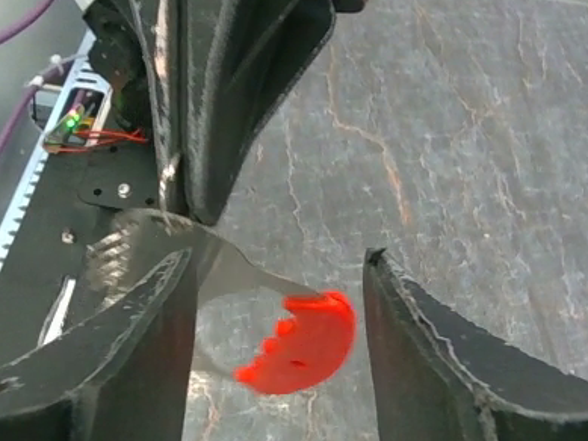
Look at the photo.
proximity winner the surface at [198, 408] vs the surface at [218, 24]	surface at [218, 24]
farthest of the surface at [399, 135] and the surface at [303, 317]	surface at [399, 135]
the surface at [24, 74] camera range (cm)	54.2
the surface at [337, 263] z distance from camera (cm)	48.7
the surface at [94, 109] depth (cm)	53.1
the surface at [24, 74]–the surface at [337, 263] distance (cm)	30.7
